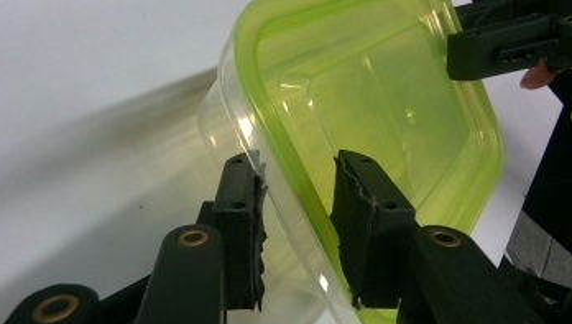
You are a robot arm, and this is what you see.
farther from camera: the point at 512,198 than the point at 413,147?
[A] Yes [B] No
A
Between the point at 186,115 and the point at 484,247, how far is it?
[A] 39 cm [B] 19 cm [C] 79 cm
B
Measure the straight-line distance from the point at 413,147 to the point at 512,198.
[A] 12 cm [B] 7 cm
A
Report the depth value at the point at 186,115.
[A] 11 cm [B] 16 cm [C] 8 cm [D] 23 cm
B
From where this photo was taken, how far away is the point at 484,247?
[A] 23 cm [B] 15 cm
A
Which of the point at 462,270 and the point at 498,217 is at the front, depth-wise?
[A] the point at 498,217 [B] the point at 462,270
B
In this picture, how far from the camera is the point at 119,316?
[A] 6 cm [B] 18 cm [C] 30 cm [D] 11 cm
A
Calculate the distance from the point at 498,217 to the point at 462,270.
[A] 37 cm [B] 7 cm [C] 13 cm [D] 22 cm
D
